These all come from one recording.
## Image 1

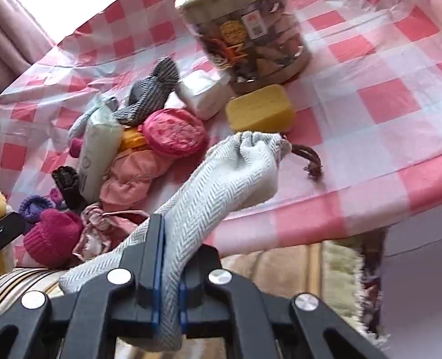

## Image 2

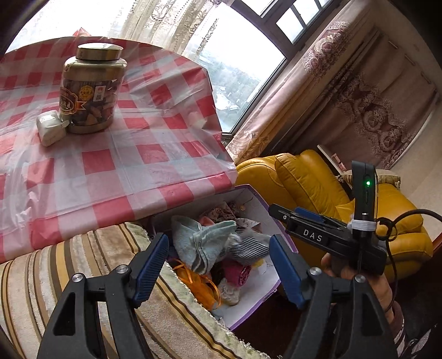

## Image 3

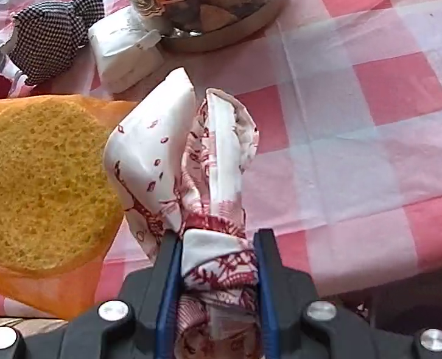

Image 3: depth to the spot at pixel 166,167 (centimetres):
12.1
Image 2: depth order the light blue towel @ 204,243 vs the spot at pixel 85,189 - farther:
light blue towel @ 204,243
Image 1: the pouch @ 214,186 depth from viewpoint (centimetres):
10.5
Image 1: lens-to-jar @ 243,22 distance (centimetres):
26.7
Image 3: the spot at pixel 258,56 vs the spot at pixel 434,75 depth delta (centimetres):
5.9
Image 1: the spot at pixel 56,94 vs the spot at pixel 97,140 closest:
spot at pixel 97,140
